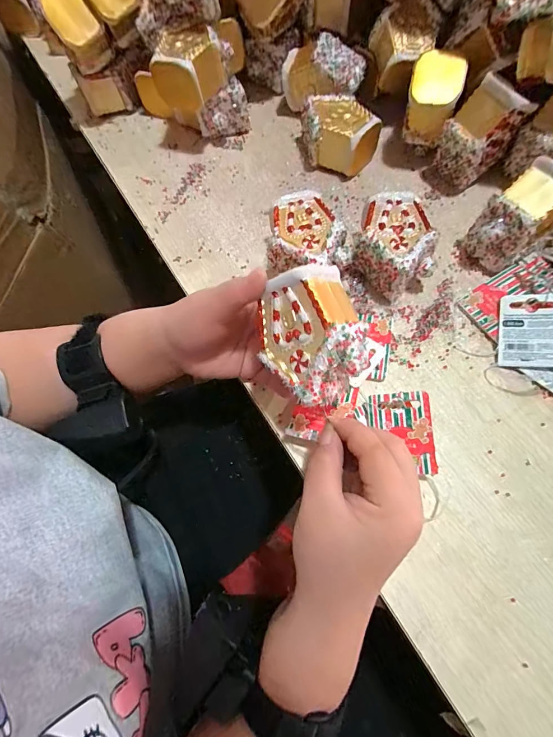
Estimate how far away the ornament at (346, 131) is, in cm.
38.0
